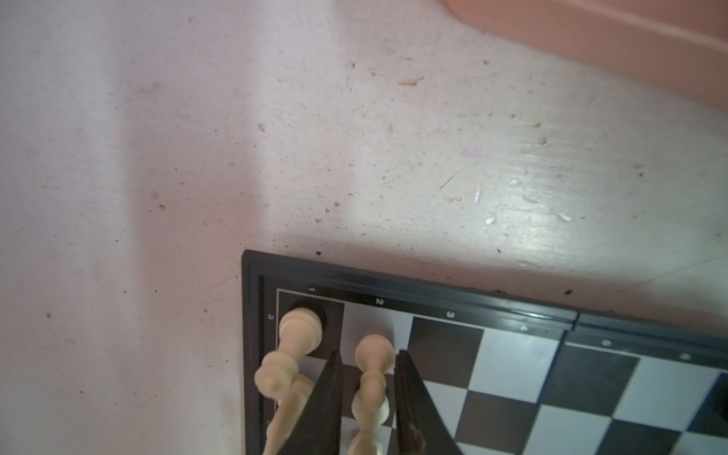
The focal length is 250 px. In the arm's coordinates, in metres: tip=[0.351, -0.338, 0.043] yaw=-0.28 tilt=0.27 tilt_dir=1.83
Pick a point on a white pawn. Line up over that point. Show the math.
White pawn: pixel (299, 329)
Spot straight below the gripper: (363, 371)
Gap right in the image ≈ -0.024 m
Gap up in the image ≈ 0.013 m
Image right, in the arm's axes = (cos(yaw), sin(yaw)) = (cos(-0.28), sin(-0.28)) = (0.961, -0.276)
Image up, in the arm's axes = (-sin(yaw), cos(yaw)) = (0.276, 0.961)
Move = gap right · image right + gap up · image up = -0.024 · (0.961, -0.276) + 0.013 · (0.276, 0.961) = (-0.019, 0.019) m
Goal = tip + move = (0.351, -0.338) + (-0.019, 0.019) = (0.332, -0.319) m
Length of the move = √((-0.019)² + 0.019²) = 0.027 m
Lined up before the move (within 0.02 m)? 0.027 ≥ 0.02, so no
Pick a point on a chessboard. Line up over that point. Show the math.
Chessboard: pixel (544, 378)
Spot straight below the gripper: (363, 371)
Gap right in the image ≈ 0.070 m
Gap up in the image ≈ -0.007 m
Image right, in the arm's axes = (cos(yaw), sin(yaw)) = (cos(-0.28), sin(-0.28)) = (0.961, -0.276)
Image up, in the arm's axes = (-sin(yaw), cos(yaw)) = (0.276, 0.961)
Move = gap right · image right + gap up · image up = 0.070 · (0.961, -0.276) + (-0.007) · (0.276, 0.961) = (0.065, -0.026) m
Goal = tip + move = (0.351, -0.338) + (0.065, -0.026) = (0.416, -0.364) m
Length of the move = √(0.065² + (-0.026)²) = 0.070 m
Lined up before the move (within 0.02 m)? 0.070 ≥ 0.02, so no
